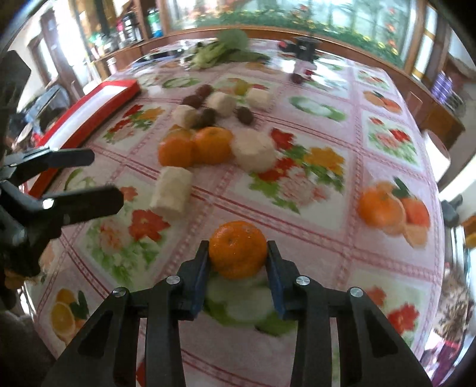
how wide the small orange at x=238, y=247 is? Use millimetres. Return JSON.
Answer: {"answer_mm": 34}
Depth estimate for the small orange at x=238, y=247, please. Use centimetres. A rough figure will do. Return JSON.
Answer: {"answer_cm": 10}
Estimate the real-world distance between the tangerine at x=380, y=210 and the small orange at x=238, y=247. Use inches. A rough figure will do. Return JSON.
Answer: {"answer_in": 5}
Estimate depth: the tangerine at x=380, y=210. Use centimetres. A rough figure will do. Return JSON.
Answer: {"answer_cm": 11}
